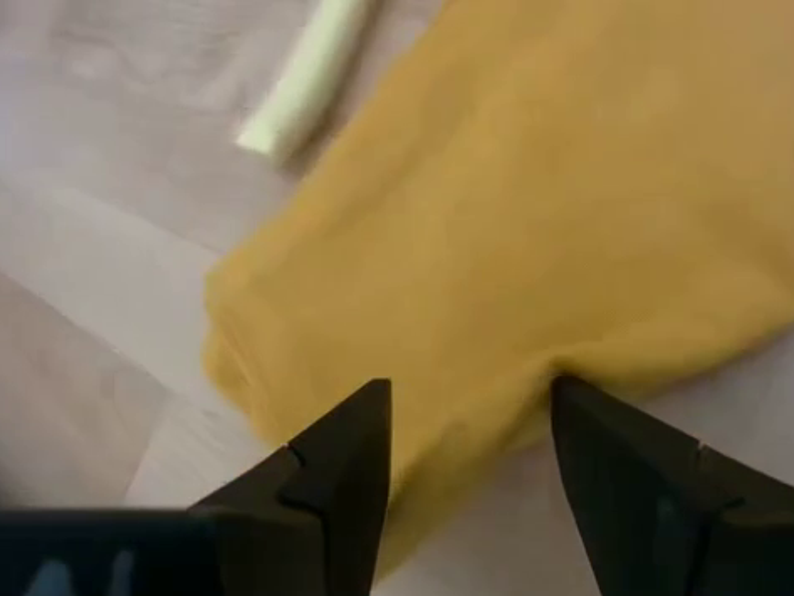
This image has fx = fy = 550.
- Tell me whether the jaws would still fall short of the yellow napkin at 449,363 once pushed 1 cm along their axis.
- Yes.
